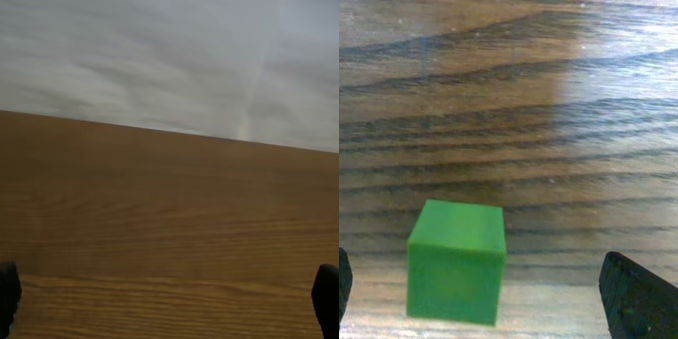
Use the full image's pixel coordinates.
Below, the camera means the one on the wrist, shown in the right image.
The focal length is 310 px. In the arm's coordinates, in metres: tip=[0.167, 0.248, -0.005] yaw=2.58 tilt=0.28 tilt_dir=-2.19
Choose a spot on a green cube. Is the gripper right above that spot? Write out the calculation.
Green cube: pixel (455, 261)
Going straight down, the gripper lands at: (476, 263)
Error right in the image ~ -0.004 m
Error up in the image ~ 0.010 m
Image right, in the arm's axes = (cos(yaw), sin(yaw)) = (cos(2.58), sin(2.58)) = (-0.846, 0.533)
Image up, in the arm's axes = (-sin(yaw), cos(yaw)) = (-0.533, -0.846)
Move = error right * image right + error up * image up = -0.004 * (-0.846, 0.533) + 0.010 * (-0.533, -0.846) = (-0.002, -0.011) m
Goal = tip + move = (0.167, 0.248) + (-0.002, -0.011) = (0.165, 0.237) m
Length of the move = sqrt((-0.002)**2 + (-0.011)**2) = 0.011 m
Lined up (within 0.02 m)? 0.011 < 0.02, so yes
